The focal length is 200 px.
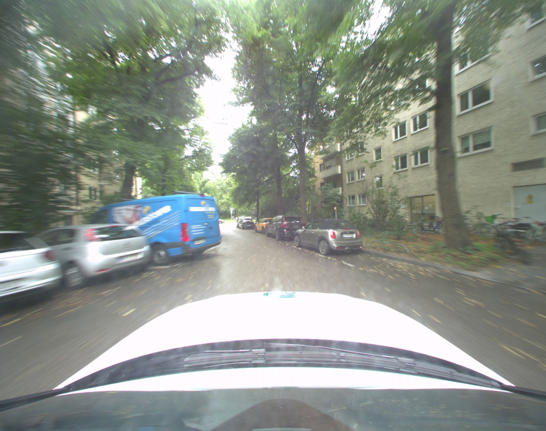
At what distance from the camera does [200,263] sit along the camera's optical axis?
6744 millimetres

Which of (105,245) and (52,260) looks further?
(105,245)

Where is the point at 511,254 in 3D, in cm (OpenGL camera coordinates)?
(692, -118, -603)

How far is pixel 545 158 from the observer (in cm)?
1021

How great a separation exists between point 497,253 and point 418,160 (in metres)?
12.7

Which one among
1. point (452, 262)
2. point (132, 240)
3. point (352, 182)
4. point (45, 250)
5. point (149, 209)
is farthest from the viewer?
point (352, 182)

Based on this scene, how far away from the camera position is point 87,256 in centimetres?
469

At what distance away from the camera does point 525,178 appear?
1086 centimetres

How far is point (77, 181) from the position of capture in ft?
29.0

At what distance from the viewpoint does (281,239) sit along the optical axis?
13392 mm

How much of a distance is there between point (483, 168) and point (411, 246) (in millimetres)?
9444

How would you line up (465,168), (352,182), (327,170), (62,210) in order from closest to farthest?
(62,210) < (465,168) < (352,182) < (327,170)

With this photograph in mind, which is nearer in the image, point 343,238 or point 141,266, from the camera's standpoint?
point 141,266

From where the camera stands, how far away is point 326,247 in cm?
798

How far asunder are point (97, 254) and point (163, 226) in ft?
6.63

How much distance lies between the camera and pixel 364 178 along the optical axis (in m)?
22.2

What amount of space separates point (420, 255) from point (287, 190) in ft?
73.7

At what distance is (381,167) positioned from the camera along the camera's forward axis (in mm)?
19921

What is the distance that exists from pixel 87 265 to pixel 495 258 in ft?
35.6

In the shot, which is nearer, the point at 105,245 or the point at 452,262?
the point at 105,245

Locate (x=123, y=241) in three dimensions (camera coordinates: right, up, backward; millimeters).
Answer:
(-3972, -709, -5295)

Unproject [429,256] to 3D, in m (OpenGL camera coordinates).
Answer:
(4.96, -1.33, -6.63)

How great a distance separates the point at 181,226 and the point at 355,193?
69.6 feet
